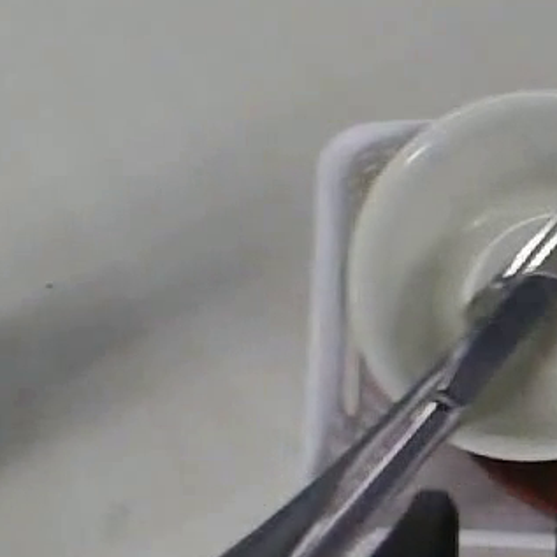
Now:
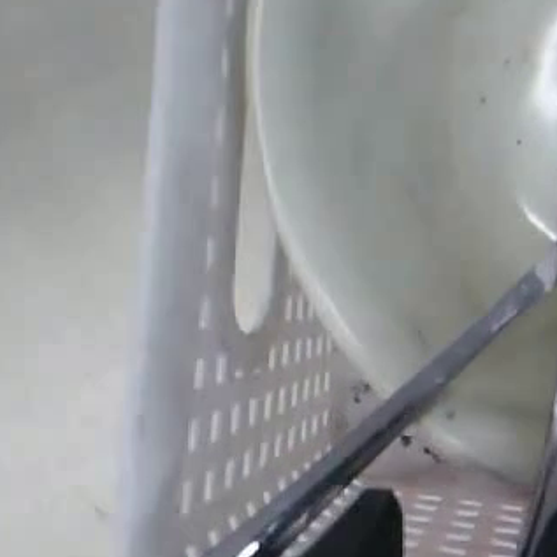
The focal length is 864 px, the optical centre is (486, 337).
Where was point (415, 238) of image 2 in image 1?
[424, 357]
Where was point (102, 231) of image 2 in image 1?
[247, 411]
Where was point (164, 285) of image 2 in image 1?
[317, 369]
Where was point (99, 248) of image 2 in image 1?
[245, 421]
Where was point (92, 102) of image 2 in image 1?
[243, 343]
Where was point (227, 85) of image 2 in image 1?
[340, 291]
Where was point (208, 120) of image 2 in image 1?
[333, 304]
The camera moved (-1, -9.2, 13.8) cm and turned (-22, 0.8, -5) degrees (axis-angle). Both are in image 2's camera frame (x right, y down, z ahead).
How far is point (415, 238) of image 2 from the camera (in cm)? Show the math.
Match in image 1: (424, 357)
Lens distortion: small
Without the rotation = (424, 357) rotated by (22, -0.8, 5) degrees = (421, 5)
Parallax in y = 5 - 238 = -233 px
Pixels from centre = 5 - 337 = -332 px
Depth = (focal length * move down - pixels from centre * move ahead) / parallax = (864 * (-9.2) - (-332) * 13.8) / (-233) = (-7948.8 - (-4581.6)) / (-233) = -3367.2 / (-233) = 14.5 cm
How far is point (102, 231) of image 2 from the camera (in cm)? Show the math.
Match in image 1: (247, 411)
Lens distortion: small
Without the rotation = (247, 411) rotated by (22, -0.8, 5) degrees = (231, 48)
Parallax in y = 48 - 231 = -183 px
Pixels from centre = 48 - 337 = -289 px
Depth = (focal length * move down - pixels from centre * move ahead) / parallax = (864 * (-9.2) - (-289) * 13.8) / (-183) = (-7948.8 - (-3988.2)) / (-183) = -3960.6 / (-183) = 21.6 cm
